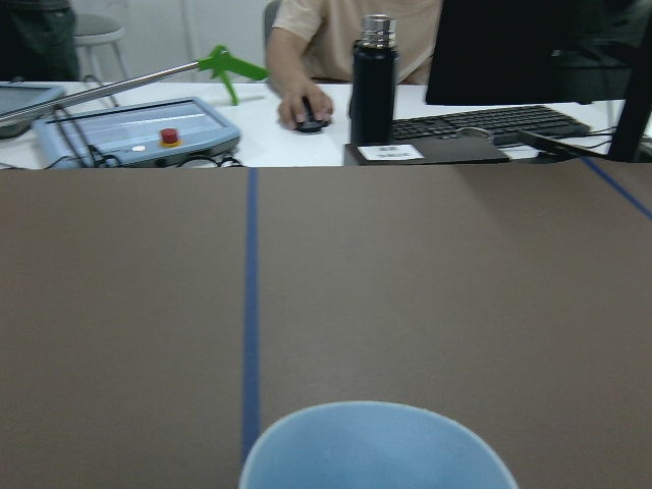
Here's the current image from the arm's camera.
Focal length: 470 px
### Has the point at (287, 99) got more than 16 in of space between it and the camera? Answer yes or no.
yes

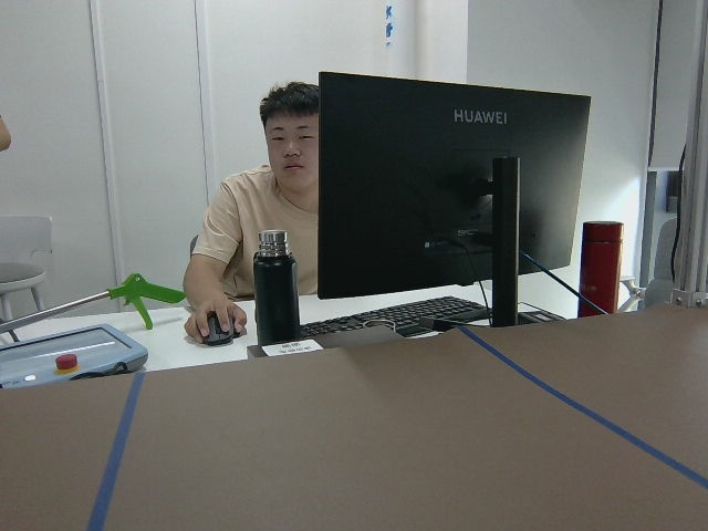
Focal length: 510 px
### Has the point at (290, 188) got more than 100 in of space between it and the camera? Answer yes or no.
no

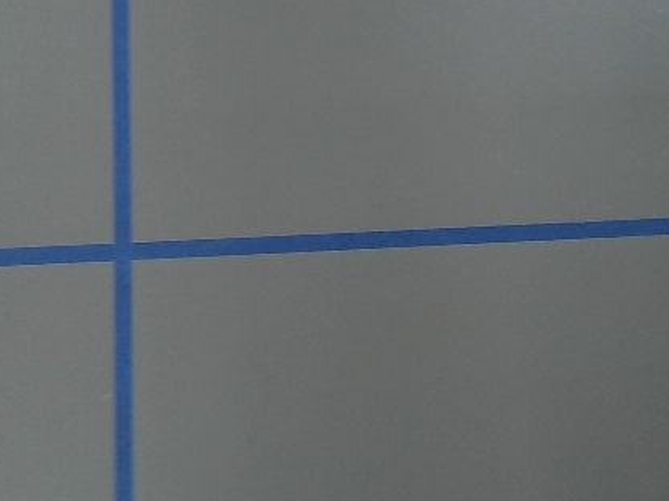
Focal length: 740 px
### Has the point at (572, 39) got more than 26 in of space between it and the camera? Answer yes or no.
no

